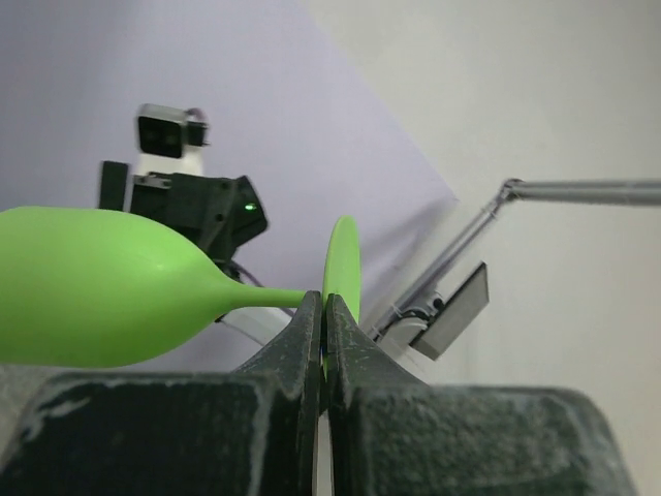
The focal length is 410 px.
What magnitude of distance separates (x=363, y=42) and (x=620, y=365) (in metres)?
1.225

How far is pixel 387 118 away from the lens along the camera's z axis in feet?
2.957

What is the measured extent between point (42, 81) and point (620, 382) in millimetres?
1701

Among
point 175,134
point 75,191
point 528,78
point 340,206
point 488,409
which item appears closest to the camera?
point 488,409

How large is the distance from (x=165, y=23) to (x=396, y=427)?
89.9 centimetres

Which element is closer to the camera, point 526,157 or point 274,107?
point 274,107

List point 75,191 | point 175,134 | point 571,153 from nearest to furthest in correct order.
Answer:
point 175,134, point 75,191, point 571,153

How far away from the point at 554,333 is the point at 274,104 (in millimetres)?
996

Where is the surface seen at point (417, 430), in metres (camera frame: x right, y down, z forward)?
(0.008, 0.016, 0.035)

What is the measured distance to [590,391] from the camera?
123.7 cm

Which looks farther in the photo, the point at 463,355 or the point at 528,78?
the point at 463,355

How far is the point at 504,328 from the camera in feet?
3.663

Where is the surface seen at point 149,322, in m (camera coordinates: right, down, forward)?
(-0.077, 0.031, 0.173)

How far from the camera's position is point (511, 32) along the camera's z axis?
94.4 cm

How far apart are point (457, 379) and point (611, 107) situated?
0.834 meters

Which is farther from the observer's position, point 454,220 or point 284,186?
point 454,220

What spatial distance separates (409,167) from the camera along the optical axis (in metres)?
0.941

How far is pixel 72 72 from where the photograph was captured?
0.731m

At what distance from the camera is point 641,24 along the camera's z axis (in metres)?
1.012

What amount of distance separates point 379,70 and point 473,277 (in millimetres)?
497

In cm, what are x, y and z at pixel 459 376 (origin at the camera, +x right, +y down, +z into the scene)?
(35.7, 34.7, 110.8)

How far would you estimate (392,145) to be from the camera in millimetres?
918

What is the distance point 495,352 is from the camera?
112.4cm
